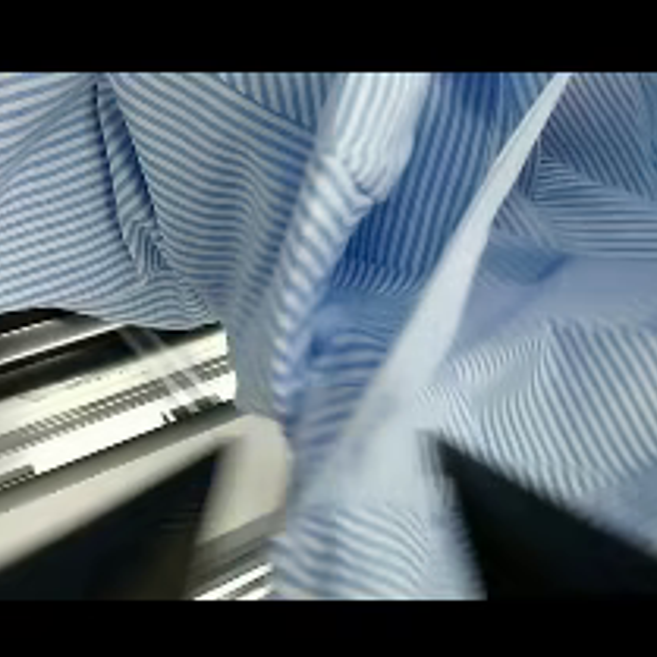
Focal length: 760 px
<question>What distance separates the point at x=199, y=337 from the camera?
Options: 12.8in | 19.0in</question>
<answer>12.8in</answer>
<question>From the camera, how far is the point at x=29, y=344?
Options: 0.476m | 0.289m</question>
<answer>0.289m</answer>
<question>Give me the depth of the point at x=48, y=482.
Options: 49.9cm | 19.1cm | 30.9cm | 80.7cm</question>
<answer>30.9cm</answer>
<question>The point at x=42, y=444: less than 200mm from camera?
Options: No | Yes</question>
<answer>No</answer>
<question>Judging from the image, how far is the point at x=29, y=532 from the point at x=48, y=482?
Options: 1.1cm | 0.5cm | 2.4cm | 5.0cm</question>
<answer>2.4cm</answer>
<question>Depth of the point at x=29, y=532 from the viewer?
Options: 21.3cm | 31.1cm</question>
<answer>31.1cm</answer>
